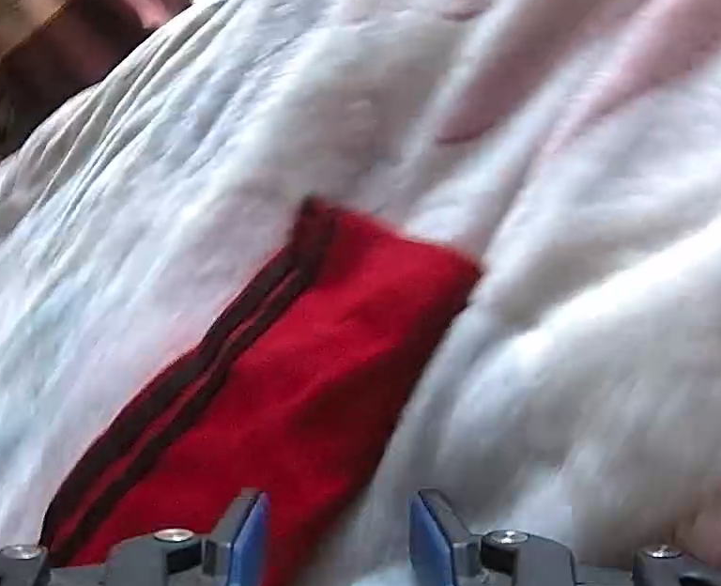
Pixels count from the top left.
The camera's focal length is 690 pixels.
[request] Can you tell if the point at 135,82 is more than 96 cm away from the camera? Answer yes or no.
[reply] no
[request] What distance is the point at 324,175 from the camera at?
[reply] 25 cm
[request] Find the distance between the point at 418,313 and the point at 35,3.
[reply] 138 cm
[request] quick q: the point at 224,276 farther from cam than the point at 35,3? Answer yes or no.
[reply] no
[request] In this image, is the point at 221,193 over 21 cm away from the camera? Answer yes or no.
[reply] yes
